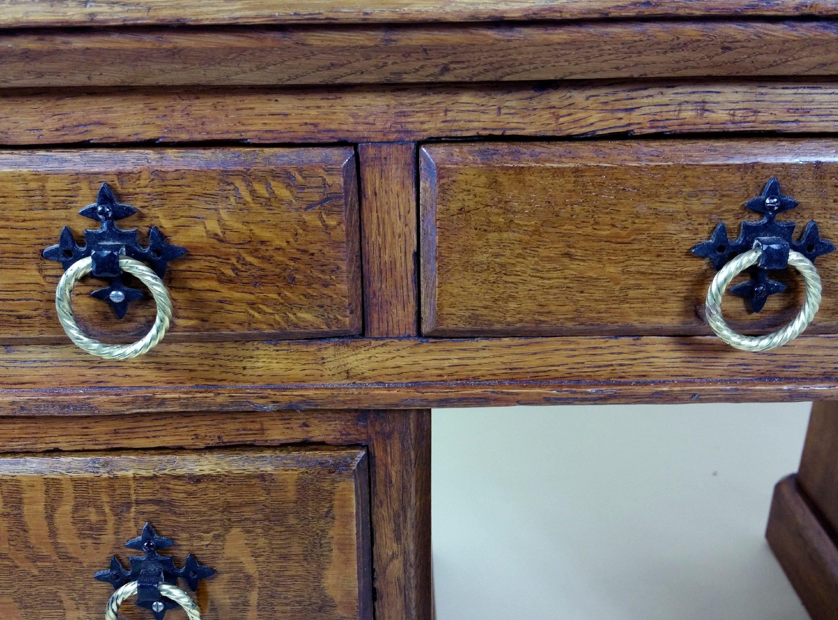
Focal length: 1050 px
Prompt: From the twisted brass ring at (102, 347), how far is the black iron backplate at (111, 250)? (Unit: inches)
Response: 1.9 inches or so.

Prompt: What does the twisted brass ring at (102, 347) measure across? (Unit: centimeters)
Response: Looks like 5.8 centimeters.

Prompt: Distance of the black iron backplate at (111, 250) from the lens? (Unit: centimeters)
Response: The depth is 52.2 centimeters.

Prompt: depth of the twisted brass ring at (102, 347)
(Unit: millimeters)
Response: The depth is 525 millimeters.

